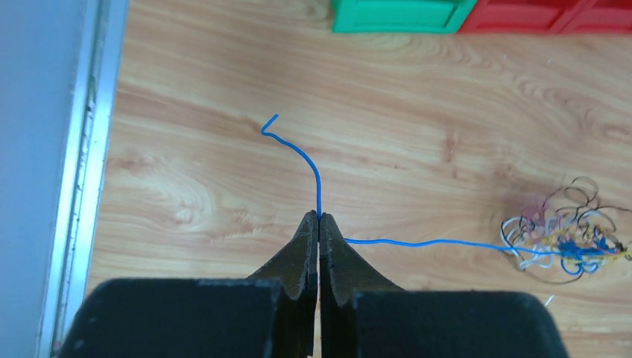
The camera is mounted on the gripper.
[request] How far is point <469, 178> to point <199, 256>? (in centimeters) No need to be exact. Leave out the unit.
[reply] 30
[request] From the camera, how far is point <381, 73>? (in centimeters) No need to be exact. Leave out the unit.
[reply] 32
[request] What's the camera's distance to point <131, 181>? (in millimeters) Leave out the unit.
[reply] 270
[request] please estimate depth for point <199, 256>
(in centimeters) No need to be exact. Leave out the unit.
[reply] 30
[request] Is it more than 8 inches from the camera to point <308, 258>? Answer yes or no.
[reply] No
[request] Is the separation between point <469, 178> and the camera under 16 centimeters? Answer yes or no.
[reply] No
